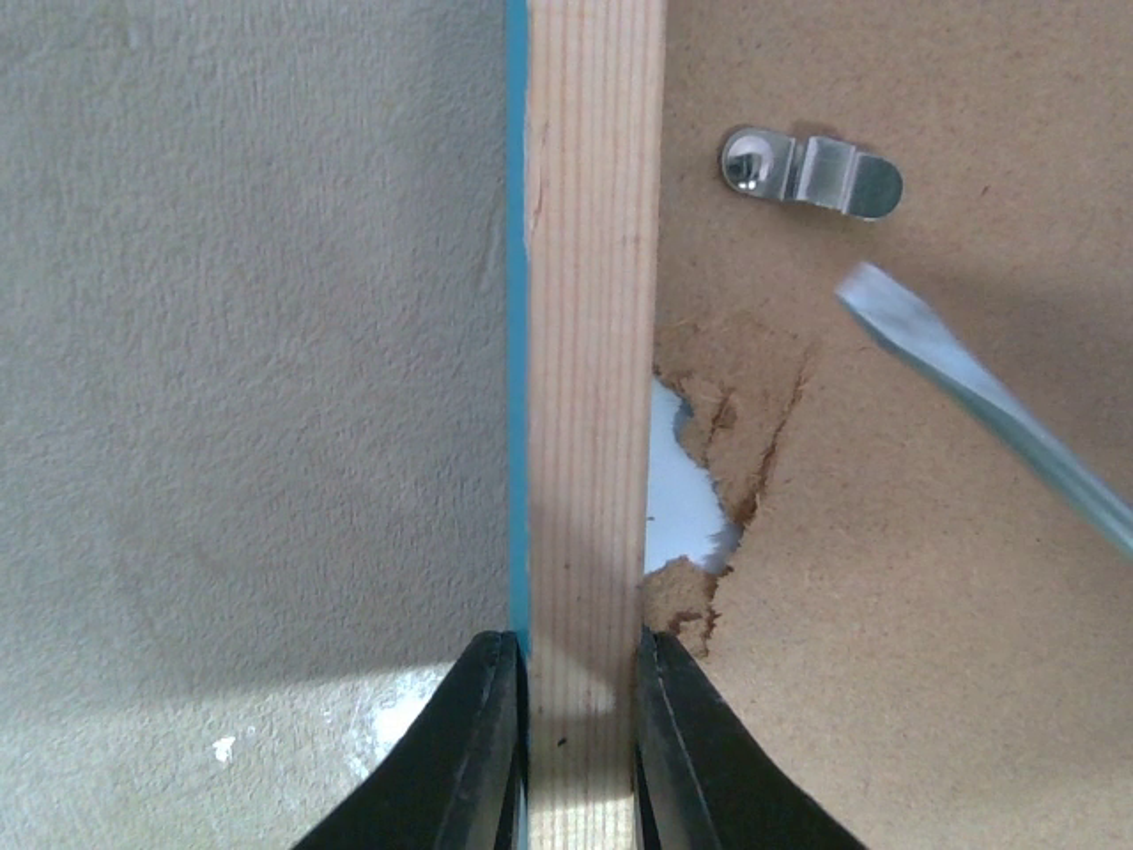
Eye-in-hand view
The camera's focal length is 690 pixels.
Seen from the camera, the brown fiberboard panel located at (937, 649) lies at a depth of 4.3 inches.
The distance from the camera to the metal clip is 3.6 inches.
